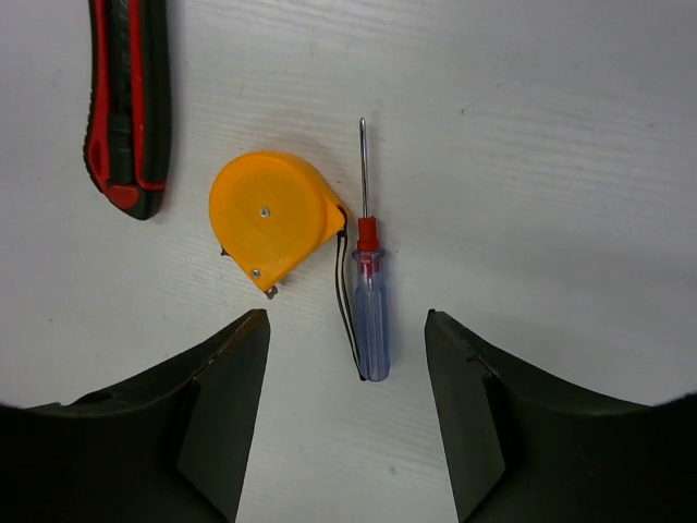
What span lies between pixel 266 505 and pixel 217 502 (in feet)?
0.672

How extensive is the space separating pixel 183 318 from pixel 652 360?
0.238 metres

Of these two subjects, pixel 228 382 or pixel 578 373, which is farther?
pixel 578 373

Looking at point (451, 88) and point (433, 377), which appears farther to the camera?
point (451, 88)

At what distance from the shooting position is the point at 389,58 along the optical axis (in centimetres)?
18.2

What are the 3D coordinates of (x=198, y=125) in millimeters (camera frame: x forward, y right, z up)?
(207, -71, 65)

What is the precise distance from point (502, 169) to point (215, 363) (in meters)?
0.147

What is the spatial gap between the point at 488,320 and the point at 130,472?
178 millimetres

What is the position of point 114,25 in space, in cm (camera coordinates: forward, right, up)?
(18.9, -10.3, 10.4)

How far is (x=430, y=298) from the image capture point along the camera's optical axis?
0.685 feet

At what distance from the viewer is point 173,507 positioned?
73mm

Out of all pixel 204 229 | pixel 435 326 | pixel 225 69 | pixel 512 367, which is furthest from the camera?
pixel 204 229

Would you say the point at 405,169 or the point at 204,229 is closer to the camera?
the point at 405,169

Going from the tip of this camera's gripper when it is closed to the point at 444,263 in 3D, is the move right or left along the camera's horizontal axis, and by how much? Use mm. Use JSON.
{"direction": "right", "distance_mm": 47}

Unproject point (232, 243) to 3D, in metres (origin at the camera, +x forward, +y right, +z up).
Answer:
(0.201, -0.052, 0.008)

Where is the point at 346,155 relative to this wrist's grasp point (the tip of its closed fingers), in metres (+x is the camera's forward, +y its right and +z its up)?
(0.049, 0.001, 0.069)

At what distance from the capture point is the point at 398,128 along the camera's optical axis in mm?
190

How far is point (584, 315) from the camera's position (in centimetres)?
19.7

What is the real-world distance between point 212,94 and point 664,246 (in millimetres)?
213

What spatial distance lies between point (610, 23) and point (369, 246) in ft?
0.424

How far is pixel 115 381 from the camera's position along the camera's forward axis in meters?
0.263

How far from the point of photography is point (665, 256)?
0.183 meters

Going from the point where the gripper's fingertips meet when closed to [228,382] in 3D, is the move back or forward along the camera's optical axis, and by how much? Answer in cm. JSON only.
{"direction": "back", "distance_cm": 4.8}

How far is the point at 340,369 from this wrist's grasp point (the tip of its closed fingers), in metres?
0.089

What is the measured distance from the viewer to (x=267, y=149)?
0.669ft

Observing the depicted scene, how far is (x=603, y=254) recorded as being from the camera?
0.188 m

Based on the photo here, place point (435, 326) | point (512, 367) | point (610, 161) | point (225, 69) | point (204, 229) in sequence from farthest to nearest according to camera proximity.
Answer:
point (204, 229)
point (225, 69)
point (610, 161)
point (435, 326)
point (512, 367)
